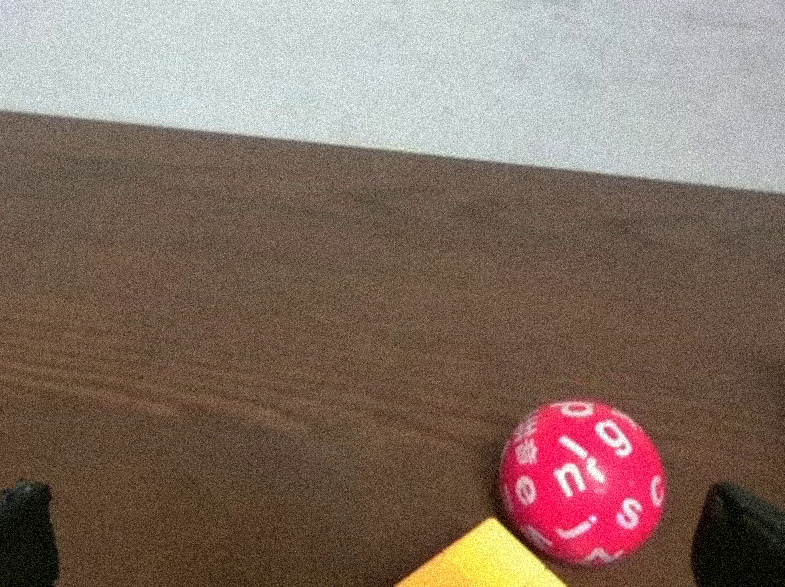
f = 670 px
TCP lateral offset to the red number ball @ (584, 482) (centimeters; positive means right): 8.1
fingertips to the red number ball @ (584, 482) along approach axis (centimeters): 11.7
